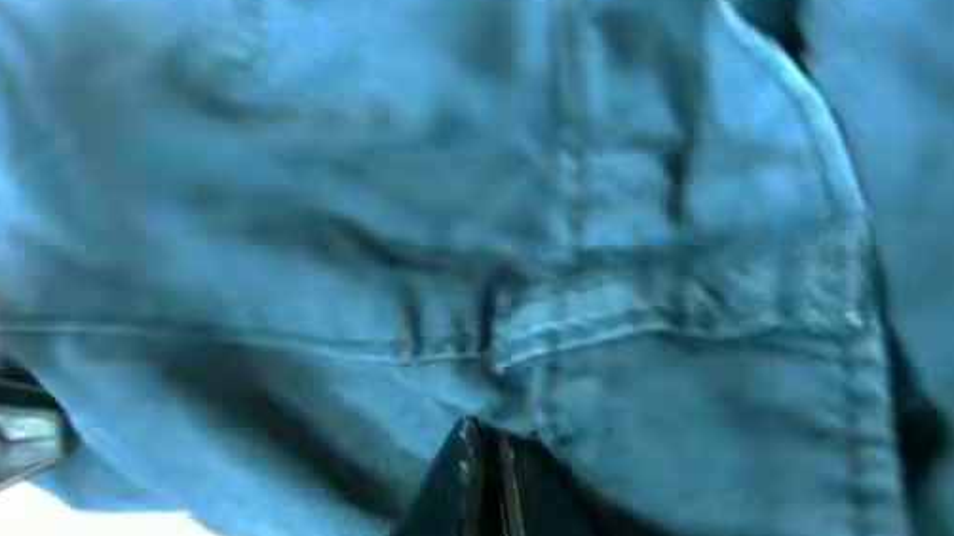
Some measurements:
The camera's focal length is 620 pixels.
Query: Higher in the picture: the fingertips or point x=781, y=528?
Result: the fingertips
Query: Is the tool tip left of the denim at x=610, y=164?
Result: yes
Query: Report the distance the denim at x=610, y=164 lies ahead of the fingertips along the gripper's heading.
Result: 0.032 m
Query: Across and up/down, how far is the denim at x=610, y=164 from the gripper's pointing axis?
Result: right by 0.019 m; up by 0.035 m
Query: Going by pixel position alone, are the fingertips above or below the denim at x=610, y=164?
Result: below
